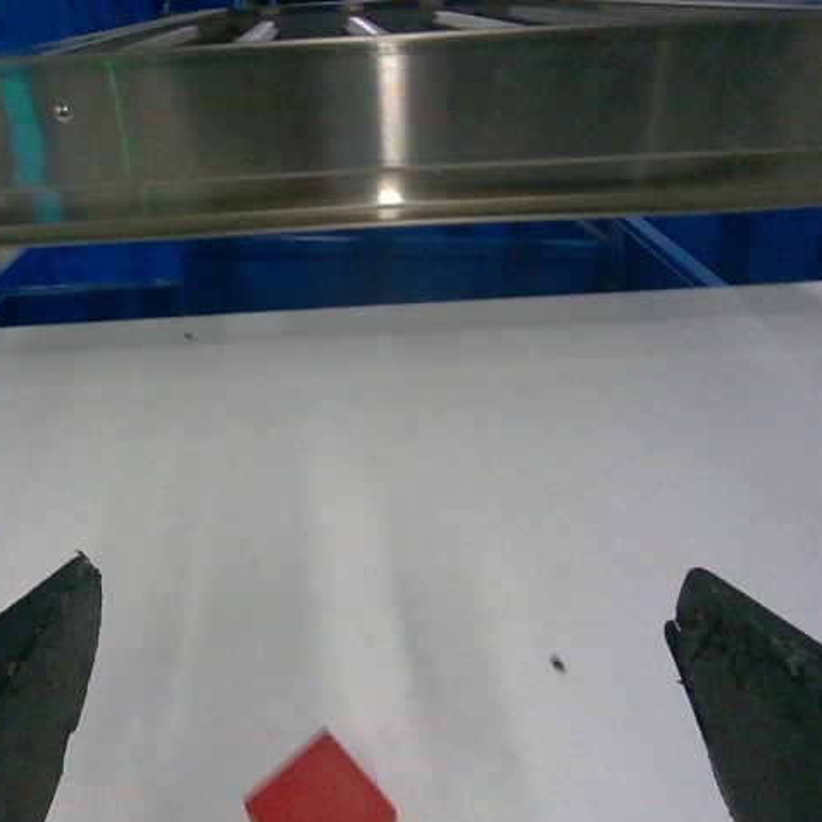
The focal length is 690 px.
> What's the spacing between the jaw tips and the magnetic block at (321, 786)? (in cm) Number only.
14.0
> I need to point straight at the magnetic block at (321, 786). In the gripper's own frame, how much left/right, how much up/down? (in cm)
left by 1.0 and down by 13.0
